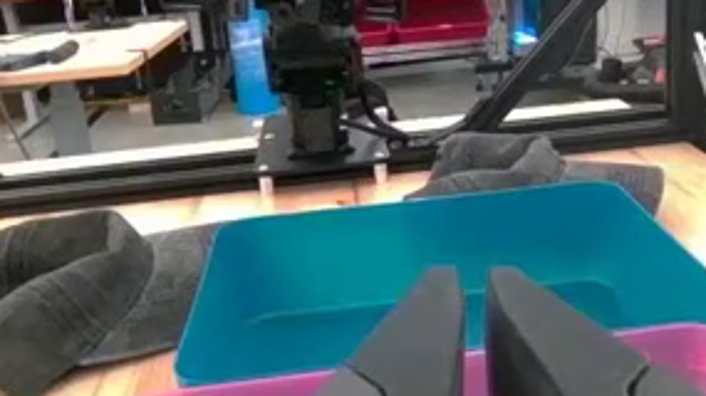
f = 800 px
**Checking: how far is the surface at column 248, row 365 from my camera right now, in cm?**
The camera is 49.7 cm from the surface at column 248, row 365.

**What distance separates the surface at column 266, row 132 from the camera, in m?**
The depth is 0.860 m.

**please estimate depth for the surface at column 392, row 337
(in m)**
0.082 m or so.

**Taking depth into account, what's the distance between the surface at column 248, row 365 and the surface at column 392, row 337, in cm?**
Straight line: 42.8 cm.

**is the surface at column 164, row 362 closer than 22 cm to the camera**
nope

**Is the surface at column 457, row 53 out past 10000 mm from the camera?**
nope

